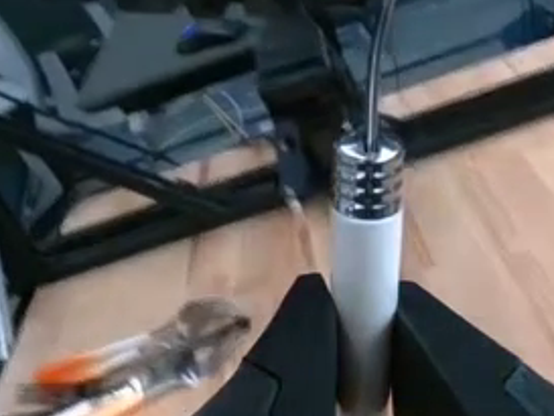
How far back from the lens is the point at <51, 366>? 59.1 centimeters.
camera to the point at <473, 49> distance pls 290.3 centimeters.
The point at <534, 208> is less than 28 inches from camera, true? Yes.
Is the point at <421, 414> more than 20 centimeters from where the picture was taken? No.
